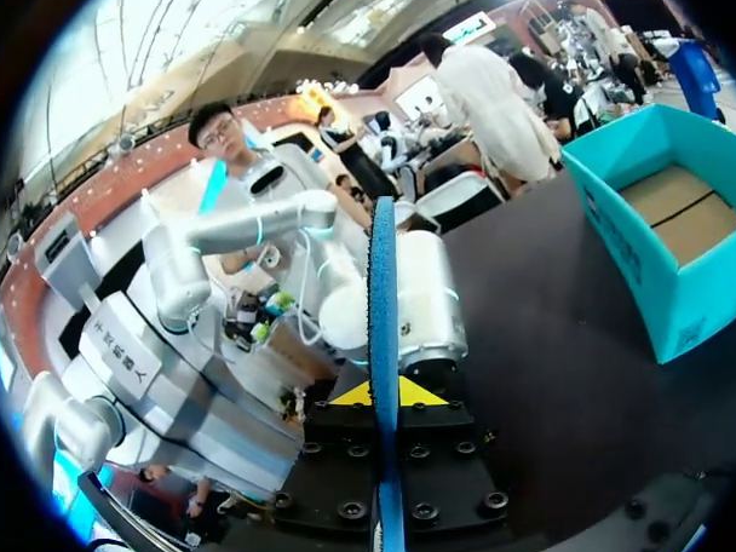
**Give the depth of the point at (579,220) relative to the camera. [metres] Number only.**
0.365

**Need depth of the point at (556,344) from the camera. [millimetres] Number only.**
263

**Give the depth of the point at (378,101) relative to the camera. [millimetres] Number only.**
5709

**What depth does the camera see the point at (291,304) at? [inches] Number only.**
81.6

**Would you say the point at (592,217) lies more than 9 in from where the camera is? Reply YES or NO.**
YES

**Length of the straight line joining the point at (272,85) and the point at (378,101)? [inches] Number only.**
111.3

